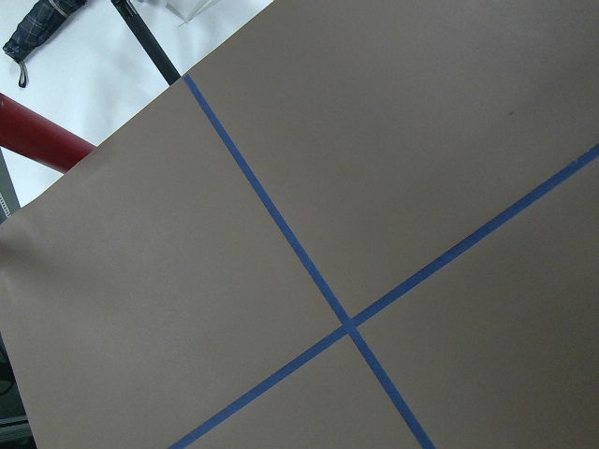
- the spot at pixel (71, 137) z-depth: 64.9 cm
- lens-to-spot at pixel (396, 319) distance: 42.6 cm
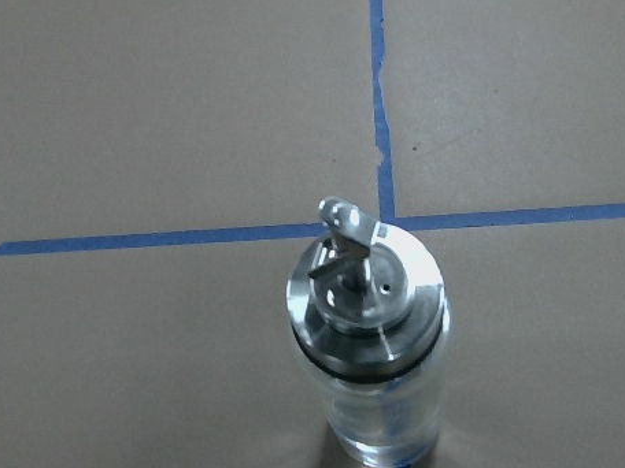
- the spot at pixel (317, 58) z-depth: 47.5 cm
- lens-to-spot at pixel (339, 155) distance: 43.3 cm
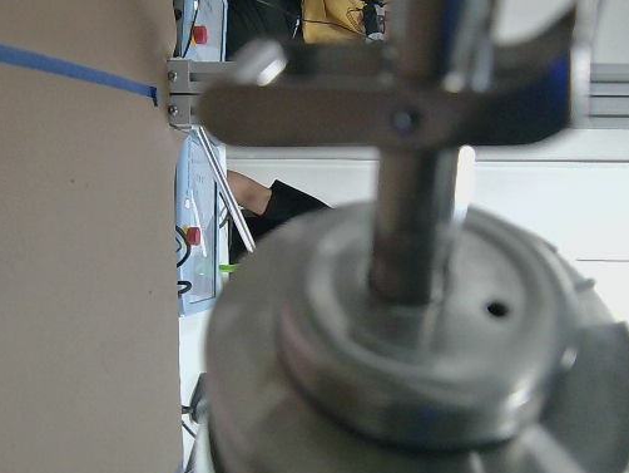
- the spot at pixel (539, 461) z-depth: 10.4 cm
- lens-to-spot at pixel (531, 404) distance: 10.6 cm
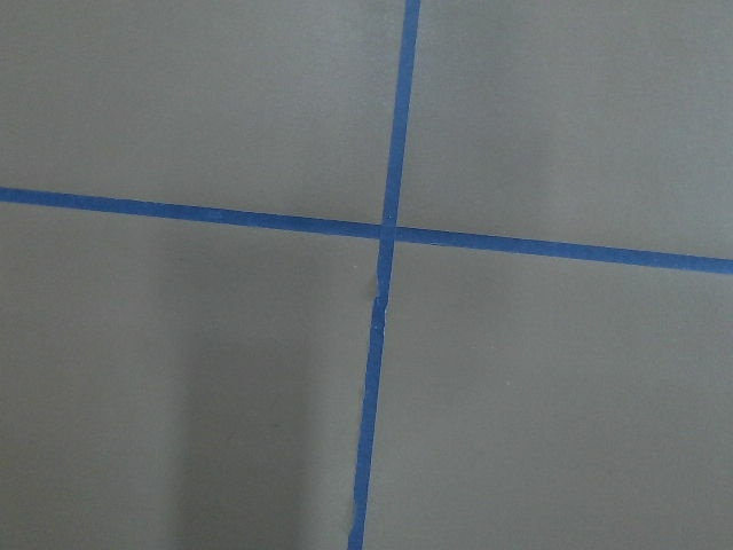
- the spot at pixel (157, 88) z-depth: 37.0 cm
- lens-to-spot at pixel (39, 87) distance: 37.1 cm
